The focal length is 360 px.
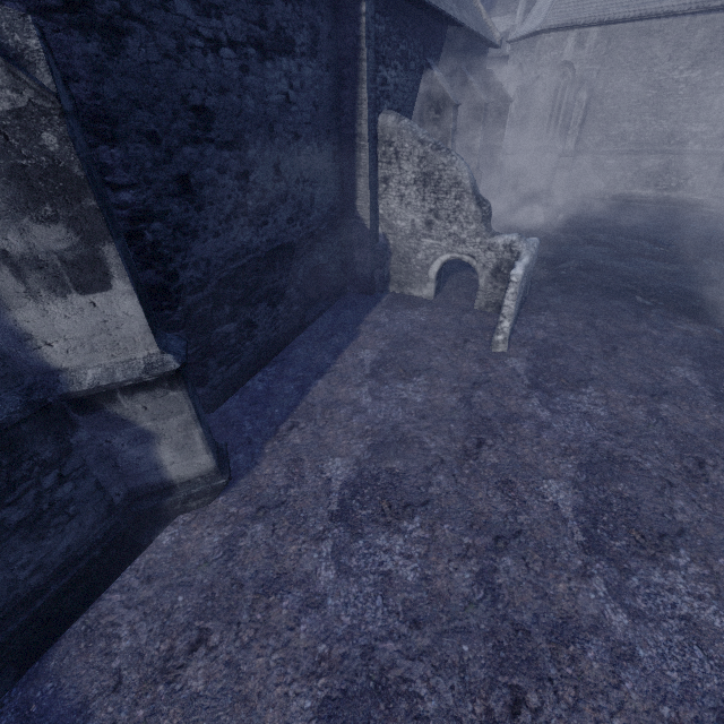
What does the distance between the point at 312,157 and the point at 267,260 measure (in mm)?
2716

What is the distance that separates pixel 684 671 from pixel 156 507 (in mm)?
6336

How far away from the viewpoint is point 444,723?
11.1ft

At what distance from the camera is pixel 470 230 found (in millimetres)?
9234

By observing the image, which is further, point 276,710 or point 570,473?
point 570,473

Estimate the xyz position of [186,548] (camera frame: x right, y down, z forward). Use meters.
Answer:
(-2.37, 2.50, 4.87)

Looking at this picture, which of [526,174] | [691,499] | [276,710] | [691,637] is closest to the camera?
[276,710]

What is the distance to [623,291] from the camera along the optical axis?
10805 millimetres

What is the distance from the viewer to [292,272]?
27.7 feet

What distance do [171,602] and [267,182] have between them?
6907mm

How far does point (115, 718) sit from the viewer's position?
11.5 ft

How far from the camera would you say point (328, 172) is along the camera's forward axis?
891 cm

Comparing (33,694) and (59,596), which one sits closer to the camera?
(33,694)

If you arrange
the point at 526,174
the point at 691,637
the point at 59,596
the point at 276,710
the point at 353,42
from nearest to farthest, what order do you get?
the point at 276,710
the point at 691,637
the point at 59,596
the point at 353,42
the point at 526,174

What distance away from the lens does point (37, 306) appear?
11.5 ft

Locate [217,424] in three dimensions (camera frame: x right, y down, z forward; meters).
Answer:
(-2.71, 1.18, 6.79)

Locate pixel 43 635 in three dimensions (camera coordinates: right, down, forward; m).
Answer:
(-3.59, 3.08, 4.09)

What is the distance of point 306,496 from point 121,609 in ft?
8.17

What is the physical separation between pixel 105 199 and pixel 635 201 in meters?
24.3

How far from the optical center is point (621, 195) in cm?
1958

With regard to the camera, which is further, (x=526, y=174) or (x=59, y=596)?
(x=526, y=174)

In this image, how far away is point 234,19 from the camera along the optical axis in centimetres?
561

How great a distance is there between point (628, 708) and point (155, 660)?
15.6 feet
